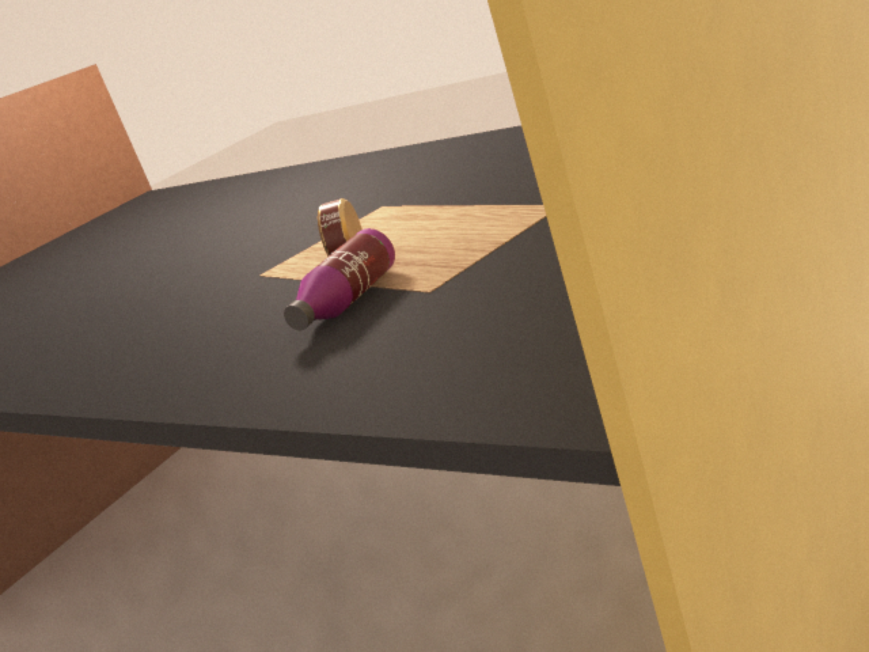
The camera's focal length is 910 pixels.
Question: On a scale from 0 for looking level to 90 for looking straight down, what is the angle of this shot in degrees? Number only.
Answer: 22

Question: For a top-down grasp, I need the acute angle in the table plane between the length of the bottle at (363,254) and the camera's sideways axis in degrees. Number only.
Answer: 63

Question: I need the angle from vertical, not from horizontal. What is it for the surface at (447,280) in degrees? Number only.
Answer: 88

